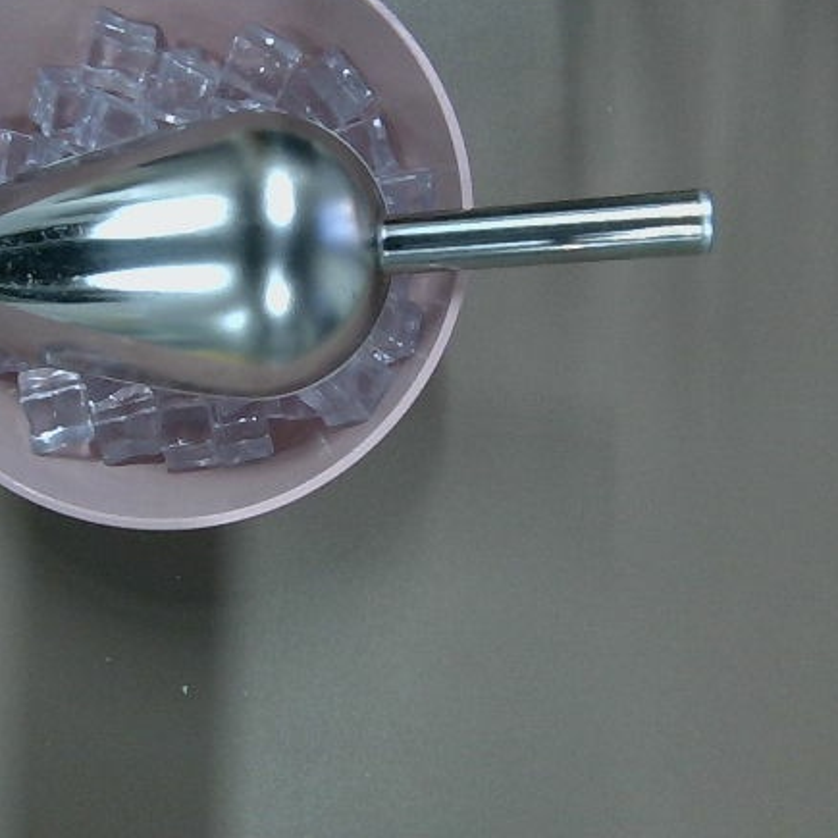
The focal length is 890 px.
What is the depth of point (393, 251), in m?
0.270
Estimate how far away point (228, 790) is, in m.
0.372
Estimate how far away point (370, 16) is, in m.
0.291
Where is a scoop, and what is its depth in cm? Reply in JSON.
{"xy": [214, 259], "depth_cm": 27.2}
